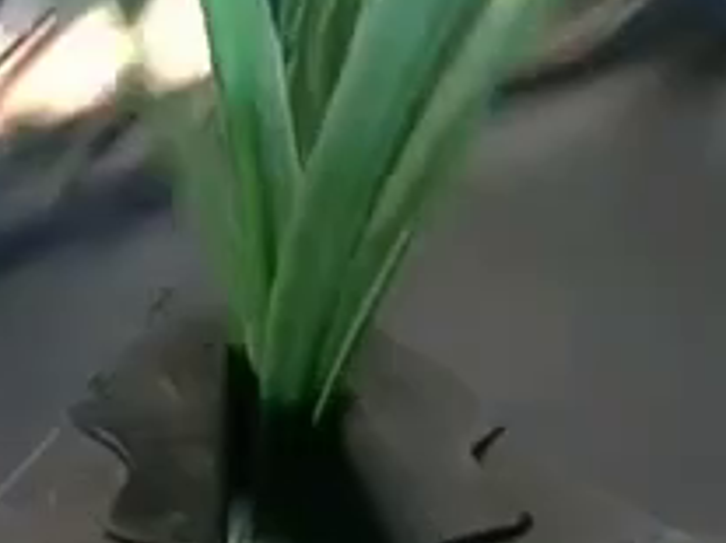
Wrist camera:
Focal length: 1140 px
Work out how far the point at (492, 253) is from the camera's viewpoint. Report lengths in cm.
44.6
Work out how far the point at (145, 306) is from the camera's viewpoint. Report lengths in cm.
43.5
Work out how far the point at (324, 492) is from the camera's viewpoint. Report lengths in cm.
8.1
